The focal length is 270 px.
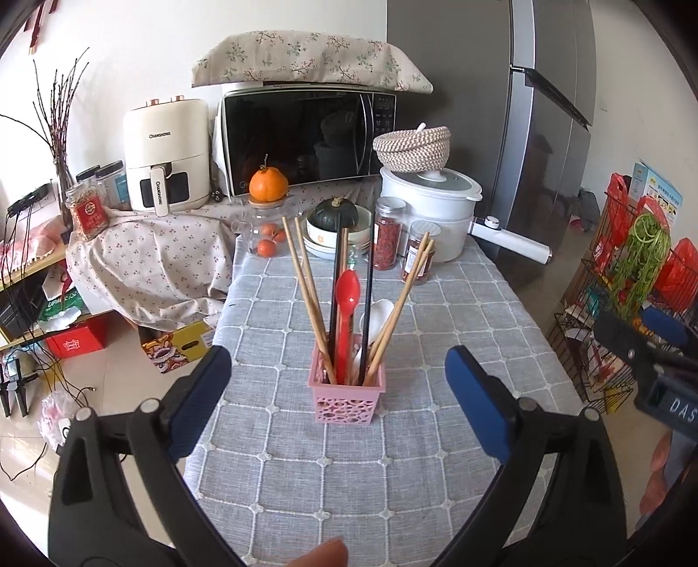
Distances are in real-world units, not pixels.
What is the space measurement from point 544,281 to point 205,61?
150.5cm

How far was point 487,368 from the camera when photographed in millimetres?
357

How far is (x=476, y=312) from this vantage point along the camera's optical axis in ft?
1.505

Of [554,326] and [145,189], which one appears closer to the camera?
[145,189]

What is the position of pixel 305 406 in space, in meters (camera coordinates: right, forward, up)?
(-0.042, 0.319, -0.173)

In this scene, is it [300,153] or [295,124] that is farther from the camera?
[300,153]

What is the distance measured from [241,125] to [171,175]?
206 mm

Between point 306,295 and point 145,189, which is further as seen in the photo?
point 145,189

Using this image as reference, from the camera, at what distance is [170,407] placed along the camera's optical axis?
65mm

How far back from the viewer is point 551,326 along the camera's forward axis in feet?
1.926

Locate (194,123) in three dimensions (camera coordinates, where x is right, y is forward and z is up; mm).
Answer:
(-340, 500, 359)

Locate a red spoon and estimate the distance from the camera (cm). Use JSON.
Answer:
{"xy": [347, 305], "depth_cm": 28.2}

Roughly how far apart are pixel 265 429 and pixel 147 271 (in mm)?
500

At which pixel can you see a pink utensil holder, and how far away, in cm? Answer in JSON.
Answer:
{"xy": [348, 399], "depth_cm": 25.8}

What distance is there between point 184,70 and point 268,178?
54.3cm

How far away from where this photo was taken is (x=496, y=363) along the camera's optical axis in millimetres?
364

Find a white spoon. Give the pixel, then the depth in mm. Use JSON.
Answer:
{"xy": [378, 319], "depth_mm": 278}

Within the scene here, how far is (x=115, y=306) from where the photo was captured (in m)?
0.520

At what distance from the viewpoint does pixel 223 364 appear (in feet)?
0.323

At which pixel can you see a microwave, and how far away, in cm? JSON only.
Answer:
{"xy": [306, 135], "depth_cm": 57.3}

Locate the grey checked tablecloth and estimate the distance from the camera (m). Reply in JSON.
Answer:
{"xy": [393, 458], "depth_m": 0.259}

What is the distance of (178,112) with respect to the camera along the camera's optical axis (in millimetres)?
449
